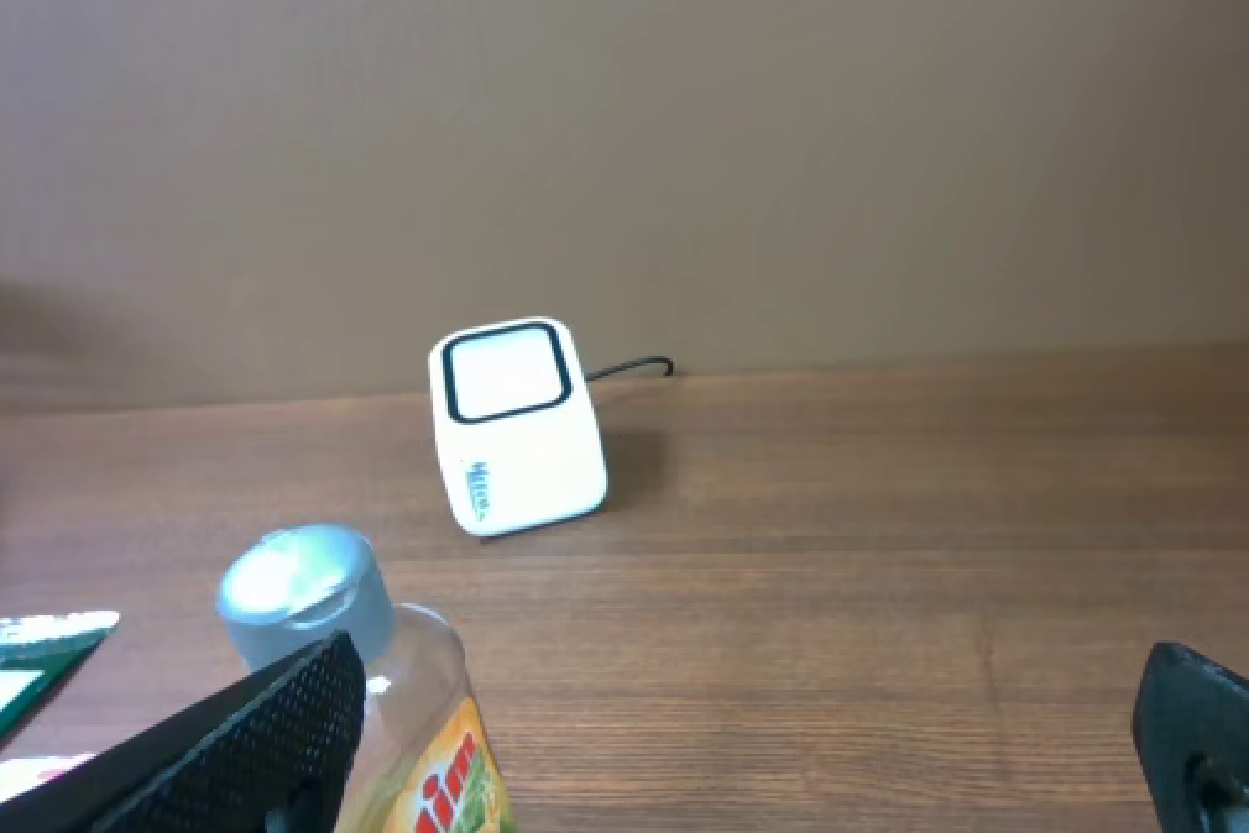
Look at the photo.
**Question:** After a quarter turn clockwise, is the white scanner above or below the green packet at (23, 648)?
**Answer:** Below

**Question:** Compared with the yellow bottle at (302, 589), does the green packet at (23, 648) need the focus ring turned more toward minimum focus?
**Answer:** No

**Question:** If you numbered the yellow bottle at (302, 589) and the green packet at (23, 648) from right to left, which would get number 1: the yellow bottle at (302, 589) or the green packet at (23, 648)?
**Answer:** The yellow bottle

**Question:** If they were exactly equal in size, which would fill more of the frame: the yellow bottle at (302, 589) or the green packet at (23, 648)?
**Answer:** The yellow bottle

